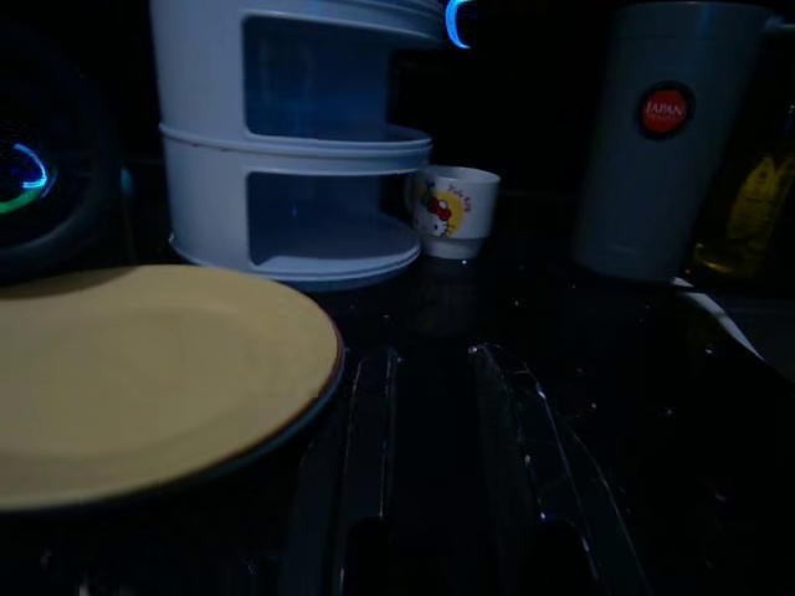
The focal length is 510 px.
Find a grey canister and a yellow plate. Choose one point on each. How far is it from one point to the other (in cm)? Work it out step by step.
Grey canister: pixel (680, 62), depth ≈ 41.4 cm
Yellow plate: pixel (144, 375), depth ≈ 25.6 cm
Difference in the image plane ≈ 42.9 cm
Depth difference = 41.4 − 25.6 = 15.8 cm
Distance = √(difference in the image plane² + depth difference²) = √(42.9² + 15.8²) = 45.7 cm
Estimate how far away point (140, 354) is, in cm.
27.3
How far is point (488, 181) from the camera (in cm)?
48.3
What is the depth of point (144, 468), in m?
0.190
